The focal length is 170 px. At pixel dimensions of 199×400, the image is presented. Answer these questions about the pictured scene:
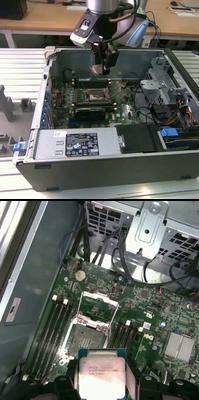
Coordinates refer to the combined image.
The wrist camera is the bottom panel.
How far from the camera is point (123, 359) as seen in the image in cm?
15.4

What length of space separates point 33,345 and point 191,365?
0.942 ft

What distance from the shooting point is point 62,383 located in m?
0.102

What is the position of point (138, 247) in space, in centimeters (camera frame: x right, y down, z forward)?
(5.3, -7.3, 23.0)

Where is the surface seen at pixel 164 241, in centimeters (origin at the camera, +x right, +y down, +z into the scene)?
(10.6, -9.6, 27.2)

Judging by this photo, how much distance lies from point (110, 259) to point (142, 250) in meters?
0.103

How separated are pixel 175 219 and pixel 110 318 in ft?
0.599

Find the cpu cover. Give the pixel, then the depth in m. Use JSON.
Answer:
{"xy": [95, 296], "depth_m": 0.255}

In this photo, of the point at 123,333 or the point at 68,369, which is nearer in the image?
the point at 68,369

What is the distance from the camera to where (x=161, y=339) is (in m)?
0.301

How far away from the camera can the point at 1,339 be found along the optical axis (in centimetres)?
18.5

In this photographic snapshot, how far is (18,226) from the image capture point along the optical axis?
15.7 cm

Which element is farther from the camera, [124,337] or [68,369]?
[124,337]

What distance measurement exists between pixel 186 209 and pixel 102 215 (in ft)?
0.397

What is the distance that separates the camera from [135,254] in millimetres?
232

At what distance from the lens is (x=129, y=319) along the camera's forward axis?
11.89 inches

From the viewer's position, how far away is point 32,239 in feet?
0.519

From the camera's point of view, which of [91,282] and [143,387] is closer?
[143,387]
